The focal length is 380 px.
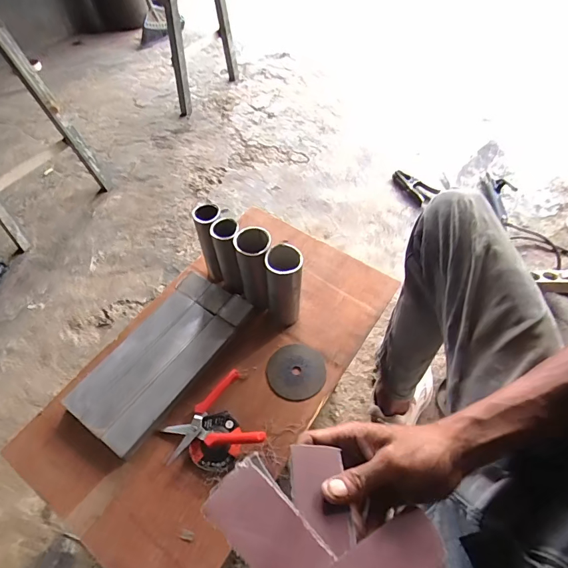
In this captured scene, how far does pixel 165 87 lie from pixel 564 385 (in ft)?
6.505

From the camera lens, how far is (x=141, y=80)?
187.0 centimetres

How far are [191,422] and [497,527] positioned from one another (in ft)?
1.461

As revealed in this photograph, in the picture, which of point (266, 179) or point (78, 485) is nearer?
point (78, 485)

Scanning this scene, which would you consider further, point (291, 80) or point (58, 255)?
point (291, 80)

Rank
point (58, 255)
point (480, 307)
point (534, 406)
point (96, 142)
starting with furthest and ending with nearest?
point (96, 142)
point (58, 255)
point (480, 307)
point (534, 406)

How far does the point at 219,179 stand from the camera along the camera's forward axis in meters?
1.430

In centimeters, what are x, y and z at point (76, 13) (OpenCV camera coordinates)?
(-116.6, -151.7, 211.4)

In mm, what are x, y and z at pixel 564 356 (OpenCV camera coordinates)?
(283, 73, 380)

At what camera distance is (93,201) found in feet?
4.452

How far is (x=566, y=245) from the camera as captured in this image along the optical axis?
4.008 ft

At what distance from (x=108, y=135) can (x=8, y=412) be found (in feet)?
3.872

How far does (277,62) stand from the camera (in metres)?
2.026

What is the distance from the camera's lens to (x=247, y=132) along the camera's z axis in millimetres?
1620

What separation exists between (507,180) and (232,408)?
129.3 cm

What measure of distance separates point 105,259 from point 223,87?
1134 millimetres

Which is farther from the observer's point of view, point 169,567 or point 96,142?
point 96,142

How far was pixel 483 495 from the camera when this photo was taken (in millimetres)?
373

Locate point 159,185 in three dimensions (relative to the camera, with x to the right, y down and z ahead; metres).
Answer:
(-0.460, -0.366, 1.397)

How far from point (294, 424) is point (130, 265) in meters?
0.819

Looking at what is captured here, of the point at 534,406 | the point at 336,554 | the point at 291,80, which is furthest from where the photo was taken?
the point at 291,80

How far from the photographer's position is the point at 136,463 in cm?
58.8

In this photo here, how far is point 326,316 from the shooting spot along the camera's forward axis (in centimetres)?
73.8
